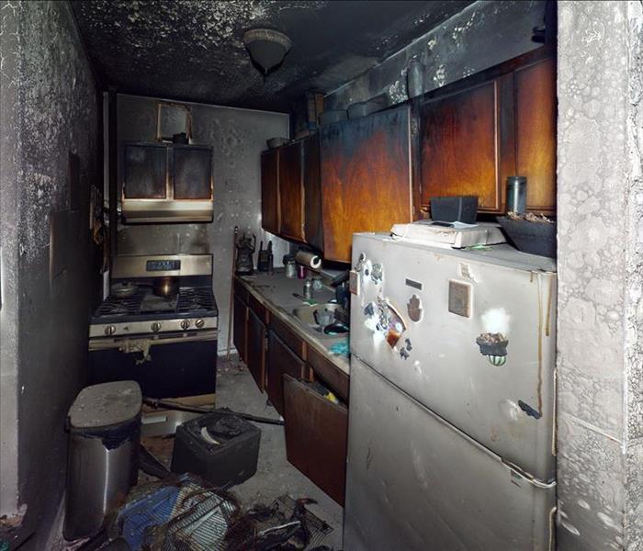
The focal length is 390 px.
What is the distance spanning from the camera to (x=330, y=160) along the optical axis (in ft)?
8.01

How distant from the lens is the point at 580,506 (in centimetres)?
87

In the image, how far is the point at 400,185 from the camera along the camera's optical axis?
198 centimetres

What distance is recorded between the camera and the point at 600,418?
817mm

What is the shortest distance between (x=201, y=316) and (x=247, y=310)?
2.50ft

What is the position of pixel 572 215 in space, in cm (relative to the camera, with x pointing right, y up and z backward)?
(54, 13, -85)

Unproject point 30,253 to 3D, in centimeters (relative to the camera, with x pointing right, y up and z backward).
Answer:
(-110, 9, -149)

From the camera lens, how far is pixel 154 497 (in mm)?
1820

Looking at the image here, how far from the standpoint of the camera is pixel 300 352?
2428 mm

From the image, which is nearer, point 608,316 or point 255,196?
point 608,316

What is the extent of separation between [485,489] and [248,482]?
1.74m

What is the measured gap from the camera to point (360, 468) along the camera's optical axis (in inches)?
63.1

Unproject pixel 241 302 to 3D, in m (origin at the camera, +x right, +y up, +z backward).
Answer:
(-0.81, -0.27, -4.00)

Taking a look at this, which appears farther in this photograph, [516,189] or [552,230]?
[516,189]

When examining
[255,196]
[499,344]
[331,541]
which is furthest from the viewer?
[255,196]

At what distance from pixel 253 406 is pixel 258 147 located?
2.68m

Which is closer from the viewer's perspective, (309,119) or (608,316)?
(608,316)

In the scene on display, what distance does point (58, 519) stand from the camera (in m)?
2.05

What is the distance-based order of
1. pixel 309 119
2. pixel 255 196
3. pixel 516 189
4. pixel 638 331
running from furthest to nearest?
pixel 255 196 → pixel 309 119 → pixel 516 189 → pixel 638 331

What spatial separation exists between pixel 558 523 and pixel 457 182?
1.27m

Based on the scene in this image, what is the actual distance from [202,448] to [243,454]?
0.25m

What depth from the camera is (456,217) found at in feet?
4.84

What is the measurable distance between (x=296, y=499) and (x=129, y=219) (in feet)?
9.00
